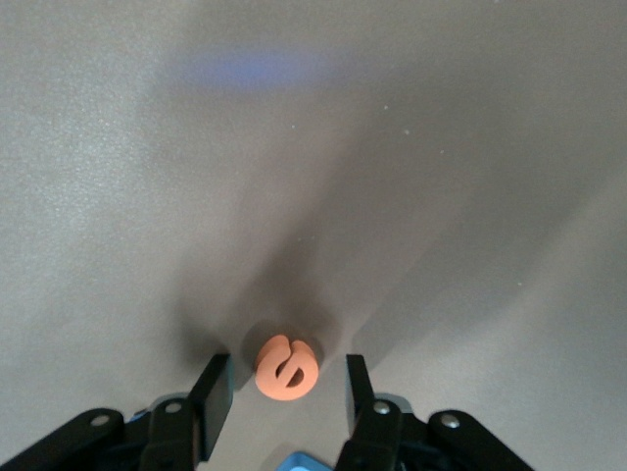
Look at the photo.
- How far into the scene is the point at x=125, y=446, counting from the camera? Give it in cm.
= 10.4
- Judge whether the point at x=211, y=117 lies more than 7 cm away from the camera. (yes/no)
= Yes
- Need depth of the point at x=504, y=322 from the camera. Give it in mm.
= 170
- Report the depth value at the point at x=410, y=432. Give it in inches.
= 4.3
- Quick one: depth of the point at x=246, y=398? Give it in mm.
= 163
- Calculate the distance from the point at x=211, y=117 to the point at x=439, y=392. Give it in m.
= 0.155
